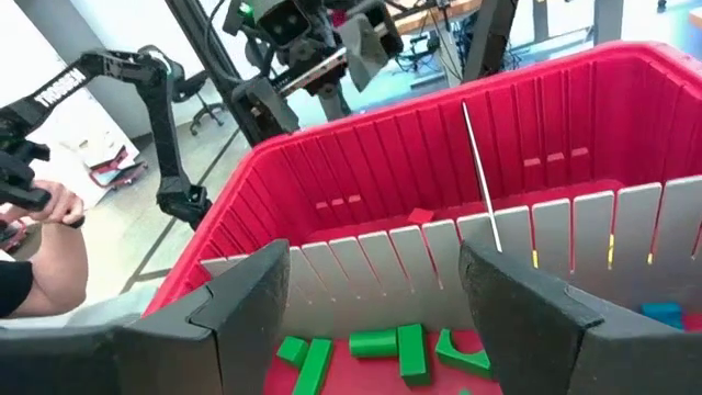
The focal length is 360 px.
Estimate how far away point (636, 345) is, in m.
0.049
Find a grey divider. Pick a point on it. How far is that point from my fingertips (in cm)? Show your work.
Where the fingertips would meet: pixel (383, 258), depth ≈ 10.9 cm
Grey divider: pixel (552, 212), depth ≈ 28.3 cm
Ahead = object depth − fingertip depth = 28.3 − 10.9 = 17.4 cm
Right of the fingertips ≈ 15.2 cm
Down from the fingertips ≈ -0.7 cm
Total distance = √(ahead² + right² + down²) = √(17.4² + 15.2² + (-0.7)²) = 23.1 cm
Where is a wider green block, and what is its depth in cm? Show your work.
Location: (415, 374)
Opposite edges: (399, 357), (426, 354)
Span in pixels = √((426 − 399)² + (357 − 354)²) = 27 px
True span ≈ 3.0 cm
Depth = focal length × true span ÷ span in pixels = 360 × 3.0 ÷ 27 = 40.0 cm
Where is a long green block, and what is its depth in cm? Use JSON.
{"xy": [313, 373], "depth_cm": 42.7}
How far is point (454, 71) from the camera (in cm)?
202.1
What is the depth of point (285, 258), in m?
0.099
